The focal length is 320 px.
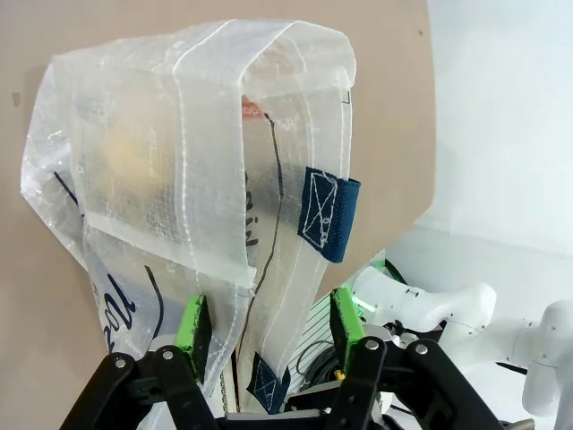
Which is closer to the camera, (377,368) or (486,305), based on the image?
(377,368)

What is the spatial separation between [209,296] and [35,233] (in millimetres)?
213

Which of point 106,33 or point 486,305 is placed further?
point 486,305

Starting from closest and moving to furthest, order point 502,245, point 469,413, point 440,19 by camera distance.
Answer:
point 469,413 → point 440,19 → point 502,245

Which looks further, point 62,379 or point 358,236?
point 358,236

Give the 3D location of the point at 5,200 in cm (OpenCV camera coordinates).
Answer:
(-24.0, -1.7, 20.2)

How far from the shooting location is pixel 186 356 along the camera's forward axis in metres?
0.100

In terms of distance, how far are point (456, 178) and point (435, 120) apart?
499mm

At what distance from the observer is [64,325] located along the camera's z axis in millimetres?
260

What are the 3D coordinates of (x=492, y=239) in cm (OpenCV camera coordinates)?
(80.0, 7.7, 108.1)

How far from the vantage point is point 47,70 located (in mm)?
201

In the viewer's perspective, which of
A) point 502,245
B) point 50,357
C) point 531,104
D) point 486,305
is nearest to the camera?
point 50,357

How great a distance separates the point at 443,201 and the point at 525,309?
22.75 inches

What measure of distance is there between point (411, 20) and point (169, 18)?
1.734 ft

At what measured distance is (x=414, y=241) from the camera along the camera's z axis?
134.9 cm

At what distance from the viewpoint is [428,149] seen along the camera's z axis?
725 millimetres

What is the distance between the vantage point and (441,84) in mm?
1059

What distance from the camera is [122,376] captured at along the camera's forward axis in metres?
0.085

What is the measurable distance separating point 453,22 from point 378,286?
0.978m

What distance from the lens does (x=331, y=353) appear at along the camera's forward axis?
92.5cm

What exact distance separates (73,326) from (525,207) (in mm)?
1290

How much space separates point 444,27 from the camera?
0.957 metres

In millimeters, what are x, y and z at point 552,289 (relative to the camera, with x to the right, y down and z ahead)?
(1019, 268, 920)
